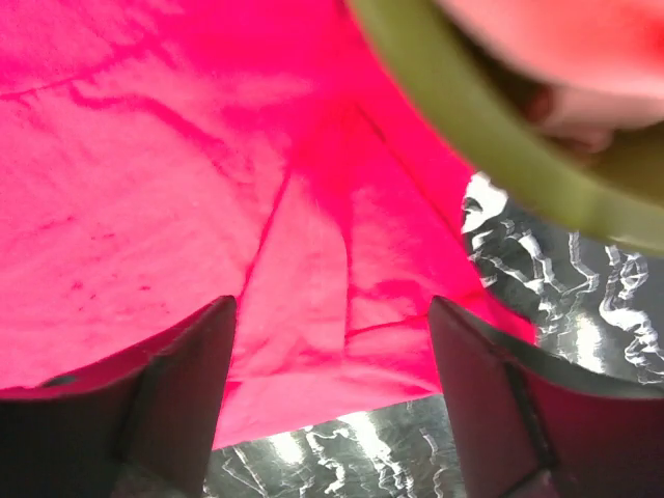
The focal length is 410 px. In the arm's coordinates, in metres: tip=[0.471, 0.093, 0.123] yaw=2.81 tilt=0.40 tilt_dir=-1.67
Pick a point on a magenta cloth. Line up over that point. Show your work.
Magenta cloth: at (203, 149)
Where the gripper would land: (350, 201)
Offset right in the image ≈ -0.087 m
Offset up in the image ≈ 0.030 m
Image right, in the arm's axes = (cos(yaw), sin(yaw)) = (cos(2.81), sin(2.81)) = (-0.946, 0.326)
Image up, in the arm's axes = (-sin(yaw), cos(yaw)) = (-0.326, -0.946)
Move = offset right · image right + offset up · image up = -0.087 · (-0.946, 0.326) + 0.030 · (-0.326, -0.946) = (0.073, -0.057) m
Target = tip + move = (0.471, 0.093) + (0.073, -0.057) = (0.544, 0.036) m
Distance to move = √(0.073² + (-0.057)²) = 0.093 m
Lined up to begin with (within 0.02 m)? 0.093 ≥ 0.02, so no
